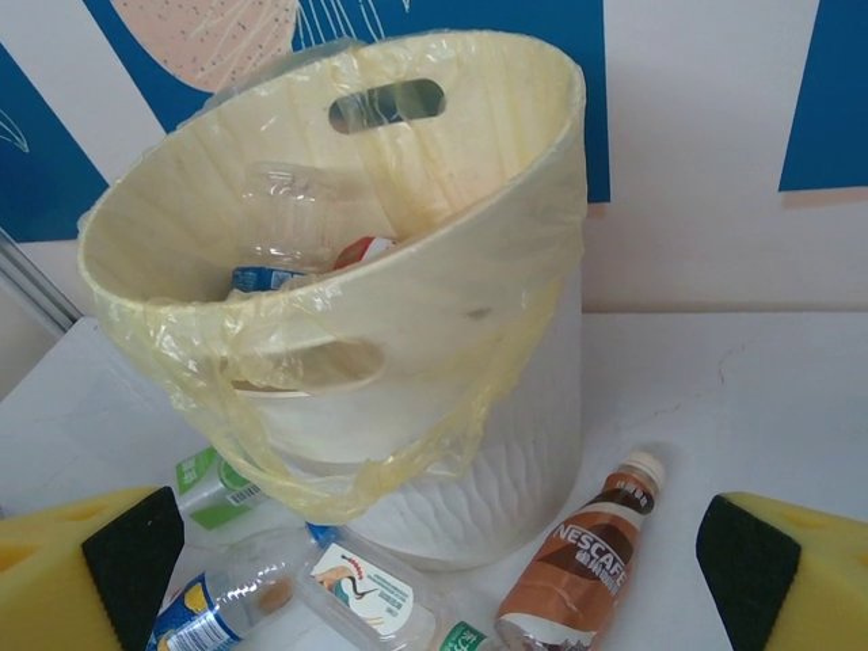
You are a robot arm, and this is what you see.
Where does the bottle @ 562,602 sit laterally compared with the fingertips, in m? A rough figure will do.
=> 0.07 m to the right.
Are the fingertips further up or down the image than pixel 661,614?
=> Up.
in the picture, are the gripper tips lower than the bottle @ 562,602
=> No.
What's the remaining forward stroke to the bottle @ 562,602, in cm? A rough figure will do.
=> 13 cm.
